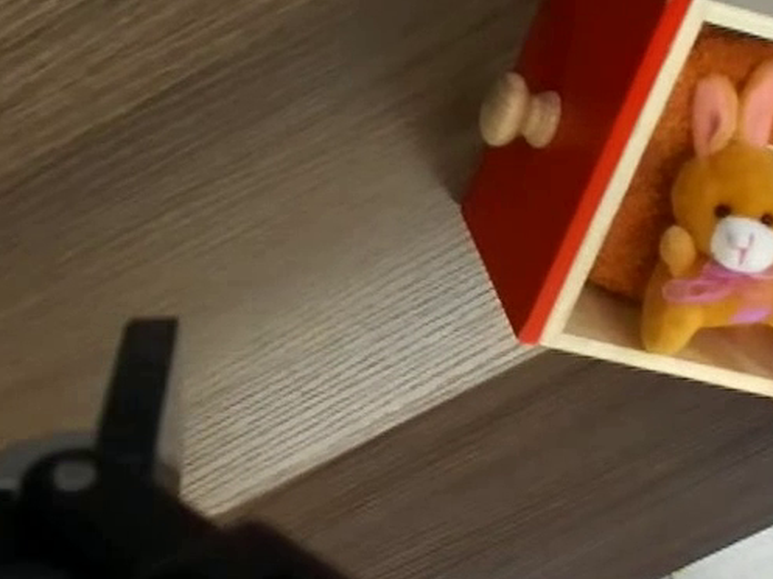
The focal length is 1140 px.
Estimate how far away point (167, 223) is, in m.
0.433
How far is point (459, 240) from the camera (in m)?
0.456
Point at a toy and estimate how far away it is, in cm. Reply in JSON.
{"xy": [733, 276], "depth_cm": 35.6}
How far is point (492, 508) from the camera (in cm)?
53.1
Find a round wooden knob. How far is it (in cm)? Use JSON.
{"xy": [520, 115], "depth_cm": 37.4}
